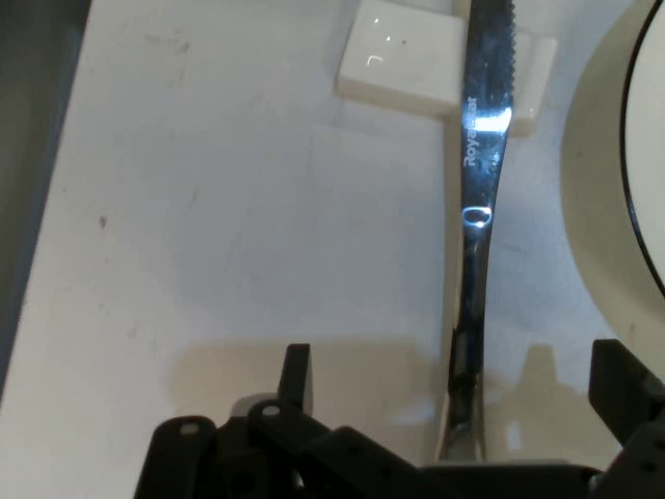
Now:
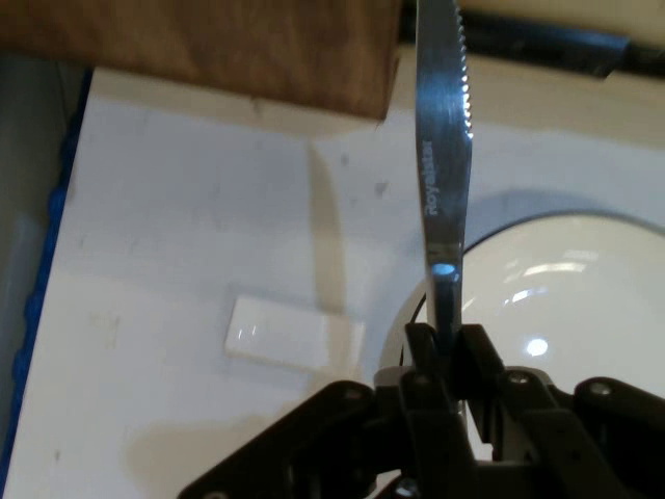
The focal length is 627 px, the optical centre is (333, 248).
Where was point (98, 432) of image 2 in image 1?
[159, 195]
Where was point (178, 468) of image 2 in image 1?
[267, 247]
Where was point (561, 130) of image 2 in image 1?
out of view
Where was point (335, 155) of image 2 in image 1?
out of view
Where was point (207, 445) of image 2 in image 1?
[308, 219]
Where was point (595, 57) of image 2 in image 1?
out of view
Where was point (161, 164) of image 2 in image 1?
out of view
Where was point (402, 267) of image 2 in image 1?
out of view
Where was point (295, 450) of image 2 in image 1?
on the gripper
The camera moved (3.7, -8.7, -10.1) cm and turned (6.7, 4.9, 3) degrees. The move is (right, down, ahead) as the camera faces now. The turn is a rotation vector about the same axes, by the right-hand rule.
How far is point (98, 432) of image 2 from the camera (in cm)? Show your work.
Same point in image 1: (159, 195)
Lens distortion: small
Without the rotation = (159, 195) rotated by (-6.7, -4.9, -3) degrees = (99, 279)
Shift in y = 279 − 432 = -153 px
Pixels from centre = 279 − 248 = 31 px
Depth = (focal length × move down − pixels from centre × move ahead) ÷ shift = (627 × (-8.7) − 31 × (-10.1)) ÷ (-153) = (-5454.9 − (-313.1)) ÷ (-153) = -5141.8 ÷ (-153) = 33.6 cm
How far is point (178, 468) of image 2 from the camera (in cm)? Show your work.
Same point in image 1: (267, 247)
Lens distortion: small
Without the rotation = (267, 247) rotated by (-6.7, -4.9, -3) degrees = (213, 326)
Shift in y = 326 − 468 = -142 px
Pixels from centre = 326 − 248 = 78 px
Depth = (focal length × move down − pixels from centre × move ahead) ÷ shift = (627 × (-8.7) − 78 × (-10.1)) ÷ (-142) = (-5454.9 − (-787.8)) ÷ (-142) = -4667.1 ÷ (-142) = 32.9 cm
